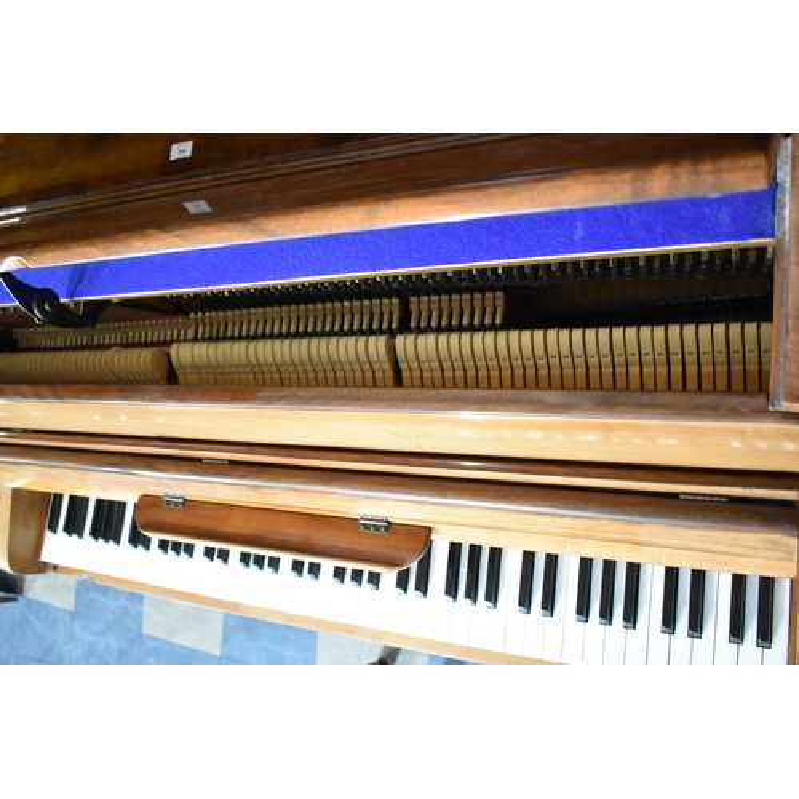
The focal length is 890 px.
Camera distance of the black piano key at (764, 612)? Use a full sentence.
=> Seen from the camera, the black piano key at (764, 612) lies at a depth of 98.5 cm.
